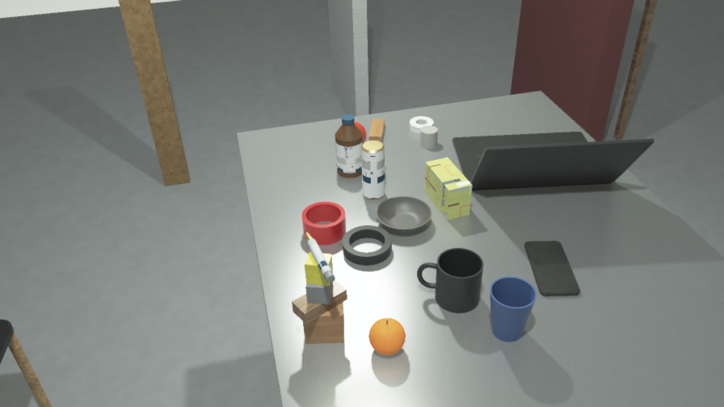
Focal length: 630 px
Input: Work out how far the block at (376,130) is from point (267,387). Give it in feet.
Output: 3.1ft
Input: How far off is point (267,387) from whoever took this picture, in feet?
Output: 6.8ft
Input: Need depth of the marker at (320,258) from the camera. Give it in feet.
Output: 3.3ft
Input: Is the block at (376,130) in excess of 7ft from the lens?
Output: no
